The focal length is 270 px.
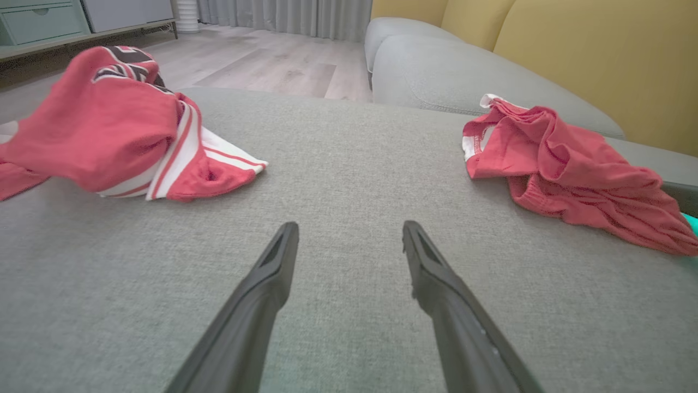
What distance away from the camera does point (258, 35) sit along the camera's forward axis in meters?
2.82

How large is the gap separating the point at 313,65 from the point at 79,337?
2.27m

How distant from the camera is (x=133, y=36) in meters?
2.18

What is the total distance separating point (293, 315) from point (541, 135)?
22.0 centimetres

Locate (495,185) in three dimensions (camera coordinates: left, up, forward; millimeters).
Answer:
(-128, 20, 232)

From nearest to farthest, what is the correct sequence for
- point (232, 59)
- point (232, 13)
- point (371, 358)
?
point (371, 358) < point (232, 59) < point (232, 13)

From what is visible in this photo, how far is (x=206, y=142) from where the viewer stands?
0.23m

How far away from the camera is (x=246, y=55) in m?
2.09

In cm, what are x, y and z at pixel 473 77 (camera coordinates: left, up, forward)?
(-31.5, 33.2, 66.9)

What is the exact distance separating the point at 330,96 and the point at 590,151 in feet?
4.84

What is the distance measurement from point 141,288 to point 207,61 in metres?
2.19

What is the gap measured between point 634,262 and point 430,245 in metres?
0.20

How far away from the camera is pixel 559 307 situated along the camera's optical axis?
153 millimetres

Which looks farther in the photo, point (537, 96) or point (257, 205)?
point (537, 96)

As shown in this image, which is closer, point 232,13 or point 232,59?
point 232,59

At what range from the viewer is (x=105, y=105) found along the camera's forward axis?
17.7 cm

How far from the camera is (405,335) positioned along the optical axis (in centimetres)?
13.6

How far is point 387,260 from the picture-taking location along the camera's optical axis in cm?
16.5

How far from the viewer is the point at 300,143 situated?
0.844ft

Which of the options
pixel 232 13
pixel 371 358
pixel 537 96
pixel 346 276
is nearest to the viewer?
pixel 371 358

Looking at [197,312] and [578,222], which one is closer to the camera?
[197,312]

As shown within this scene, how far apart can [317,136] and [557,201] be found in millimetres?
215

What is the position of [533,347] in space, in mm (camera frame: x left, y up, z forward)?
(-96, -74, 136)
